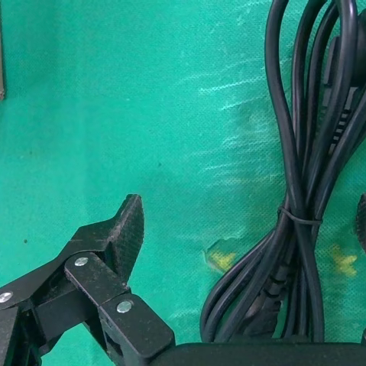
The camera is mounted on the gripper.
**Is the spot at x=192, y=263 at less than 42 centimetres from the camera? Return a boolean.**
true

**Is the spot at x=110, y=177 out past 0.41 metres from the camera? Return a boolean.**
false

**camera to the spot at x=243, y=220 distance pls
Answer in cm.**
16.6

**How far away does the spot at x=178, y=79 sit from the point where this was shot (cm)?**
17.4

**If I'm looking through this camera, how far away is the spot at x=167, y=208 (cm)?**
18.5

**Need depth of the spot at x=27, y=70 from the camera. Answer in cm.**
21.8

